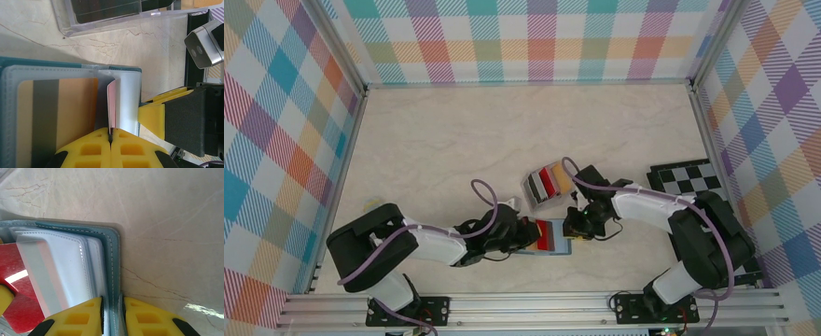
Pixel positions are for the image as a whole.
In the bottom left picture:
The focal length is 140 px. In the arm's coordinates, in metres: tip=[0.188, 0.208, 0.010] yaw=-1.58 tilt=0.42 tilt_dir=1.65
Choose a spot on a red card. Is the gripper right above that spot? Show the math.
Red card: pixel (17, 287)
Spot straight below the gripper: (112, 304)
Offset right in the image: about -0.071 m
Offset up in the image: about 0.003 m
Image right, in the arm's axes = (cos(yaw), sin(yaw)) = (cos(-1.58), sin(-1.58)) = (-0.009, -1.000)
Image up, in the arm's axes = (-sin(yaw), cos(yaw)) = (1.000, -0.009)
Move = offset right * image right + offset up * image up = -0.071 * (-0.009, -1.000) + 0.003 * (1.000, -0.009) = (0.004, 0.071) m
Target = tip + move = (0.188, 0.208) + (0.004, 0.071) = (0.192, 0.279) m
Length of the move = sqrt(0.004^2 + 0.071^2) = 0.071 m
Lined up (within 0.02 m)? 0.071 >= 0.02, so no
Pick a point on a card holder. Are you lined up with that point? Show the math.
Card holder: pixel (112, 266)
Spot straight below the gripper: (112, 304)
Offset right in the image: about 0.000 m
Offset up in the image: about 0.031 m
Image right, in the arm's axes = (cos(yaw), sin(yaw)) = (cos(-1.58), sin(-1.58)) = (-0.009, -1.000)
Image up, in the arm's axes = (-sin(yaw), cos(yaw)) = (1.000, -0.009)
Move = offset right * image right + offset up * image up = 0.000 * (-0.009, -1.000) + 0.031 * (1.000, -0.009) = (0.031, 0.000) m
Target = tip + move = (0.188, 0.208) + (0.031, 0.000) = (0.219, 0.208) m
Length of the move = sqrt(0.031^2 + 0.000^2) = 0.031 m
Lined up (within 0.02 m)? 0.031 >= 0.02, so no
